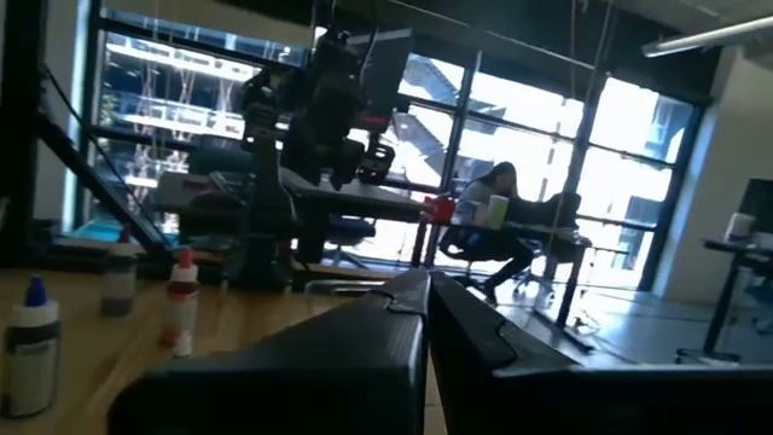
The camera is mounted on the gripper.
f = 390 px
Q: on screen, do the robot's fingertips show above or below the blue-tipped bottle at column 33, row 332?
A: above
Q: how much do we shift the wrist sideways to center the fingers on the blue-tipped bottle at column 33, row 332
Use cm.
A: 30.9 cm to the left
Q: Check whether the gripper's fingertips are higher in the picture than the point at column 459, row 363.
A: yes
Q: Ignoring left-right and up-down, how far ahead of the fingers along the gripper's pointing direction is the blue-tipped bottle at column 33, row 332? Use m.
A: 0.169 m
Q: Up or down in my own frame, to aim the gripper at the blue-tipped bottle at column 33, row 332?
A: down
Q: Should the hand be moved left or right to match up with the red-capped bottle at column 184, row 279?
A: left
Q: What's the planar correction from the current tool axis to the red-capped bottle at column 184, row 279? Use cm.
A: 26.4 cm to the left / 18.0 cm down
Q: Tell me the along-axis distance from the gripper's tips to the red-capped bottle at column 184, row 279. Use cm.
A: 31.6 cm
